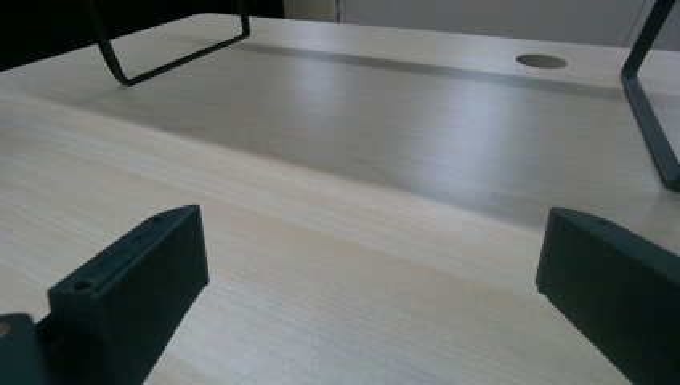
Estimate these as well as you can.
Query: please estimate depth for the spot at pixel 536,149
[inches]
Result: Around 12.1 in.
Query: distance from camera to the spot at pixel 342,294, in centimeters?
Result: Around 19.2 cm.
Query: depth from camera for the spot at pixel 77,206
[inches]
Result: Around 10.3 in.
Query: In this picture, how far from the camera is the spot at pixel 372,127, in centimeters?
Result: Around 35.0 cm.
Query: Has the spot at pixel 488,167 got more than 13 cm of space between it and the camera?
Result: Yes.
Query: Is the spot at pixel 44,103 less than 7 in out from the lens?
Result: No.
